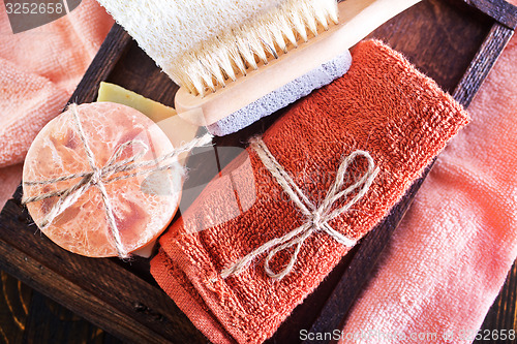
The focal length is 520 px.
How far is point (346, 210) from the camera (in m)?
0.258
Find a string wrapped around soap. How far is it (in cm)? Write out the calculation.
Position in the image: (103, 177)
Opposite edges: (23, 199), (209, 142)
Apparent size = √((209 - 23)² + (199 - 142)²) = 195 px
Actual size ≈ 9.1 cm
Depth = focal length × actual size / apparent size = 520 × 9.1 / 195 = 24.3 cm
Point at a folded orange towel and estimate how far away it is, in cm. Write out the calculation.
Position in the image: (312, 165)
Opposite edges: (185, 311), (427, 79)
Apparent size = √((427 - 185)² + (311 - 79)²) = 335 px
Actual size ≈ 16.7 cm
Depth = focal length × actual size / apparent size = 520 × 16.7 / 335 = 25.9 cm
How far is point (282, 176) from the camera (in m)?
0.264
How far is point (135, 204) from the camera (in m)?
0.245
